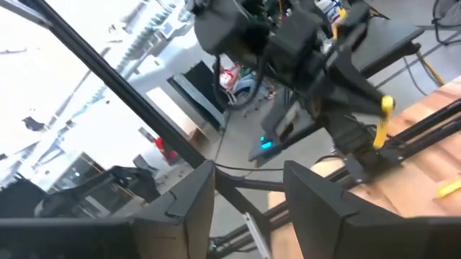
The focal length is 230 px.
Input: What's the planar correction from the current tool axis to the yellow marker at (387, 100), in centimetres?
Output: Just 15.1 cm to the right and 0.3 cm up.
Input: What is the remaining forward travel for the fingers to reach the yellow marker at (387, 100), in centimetres?
Output: About 13.5 cm, forward only.
